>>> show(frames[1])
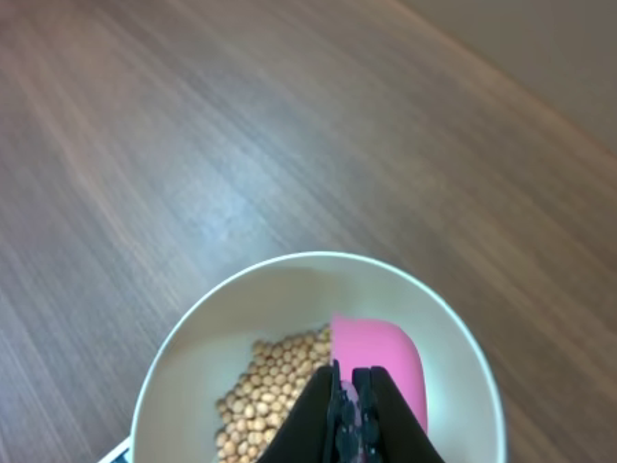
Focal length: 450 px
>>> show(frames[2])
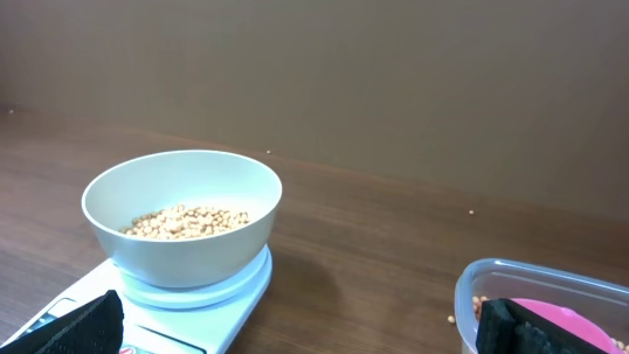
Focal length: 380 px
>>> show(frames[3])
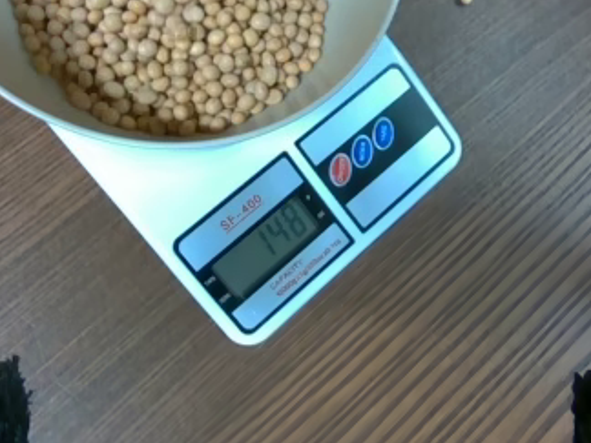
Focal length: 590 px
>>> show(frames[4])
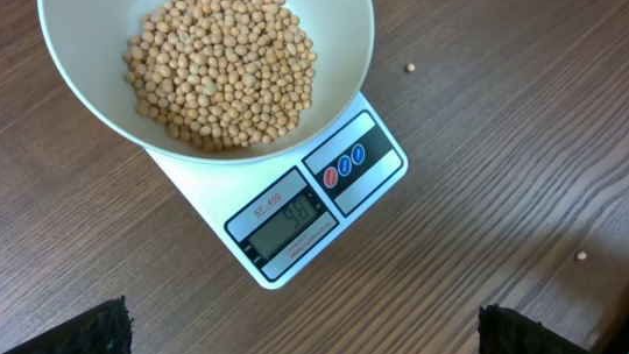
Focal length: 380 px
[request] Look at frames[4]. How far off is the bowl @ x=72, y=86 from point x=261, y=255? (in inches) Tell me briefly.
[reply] Close to 6.0 in.
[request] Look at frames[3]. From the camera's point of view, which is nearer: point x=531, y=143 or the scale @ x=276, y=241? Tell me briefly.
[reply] The closer one is the scale @ x=276, y=241.
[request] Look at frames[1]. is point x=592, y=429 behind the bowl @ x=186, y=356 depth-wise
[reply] yes
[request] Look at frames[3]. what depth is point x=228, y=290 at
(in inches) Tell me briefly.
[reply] Close to 10.6 in.
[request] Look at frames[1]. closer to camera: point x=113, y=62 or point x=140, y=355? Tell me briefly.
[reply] Point x=140, y=355 is closer.
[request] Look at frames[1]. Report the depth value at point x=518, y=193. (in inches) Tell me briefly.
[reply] Depth: 14.2 in.
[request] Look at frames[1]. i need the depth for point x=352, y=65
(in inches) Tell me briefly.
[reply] Roughly 17.4 in.
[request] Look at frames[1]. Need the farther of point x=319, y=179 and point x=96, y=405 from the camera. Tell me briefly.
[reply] It would be point x=319, y=179.
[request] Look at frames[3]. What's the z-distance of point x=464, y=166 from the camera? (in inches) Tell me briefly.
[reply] That's 12.4 in.
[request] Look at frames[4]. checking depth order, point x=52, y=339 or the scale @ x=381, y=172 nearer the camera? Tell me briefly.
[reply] Point x=52, y=339 is in front.
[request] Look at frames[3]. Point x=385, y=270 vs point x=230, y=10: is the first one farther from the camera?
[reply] yes
